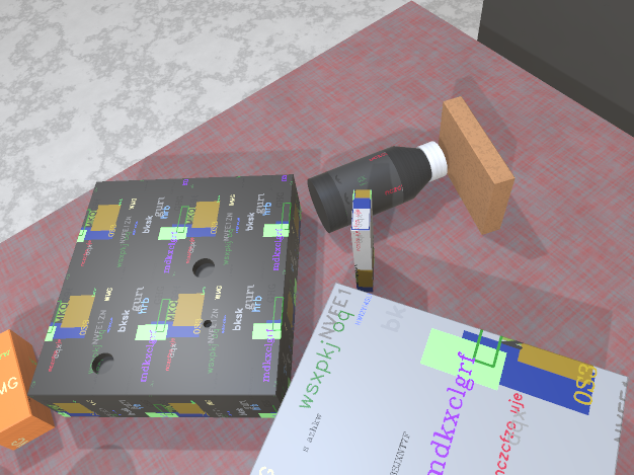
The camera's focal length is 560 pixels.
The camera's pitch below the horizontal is 56 degrees.
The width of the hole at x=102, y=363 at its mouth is 1.4 cm.
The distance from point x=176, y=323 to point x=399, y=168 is 19.6 cm.
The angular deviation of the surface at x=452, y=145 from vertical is 0 degrees.
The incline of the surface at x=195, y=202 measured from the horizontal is 0 degrees.
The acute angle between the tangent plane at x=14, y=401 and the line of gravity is 90 degrees.
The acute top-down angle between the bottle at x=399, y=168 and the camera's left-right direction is 22 degrees.
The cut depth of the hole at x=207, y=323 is 0.5 cm.
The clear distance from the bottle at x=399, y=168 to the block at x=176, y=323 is 1.0 cm.
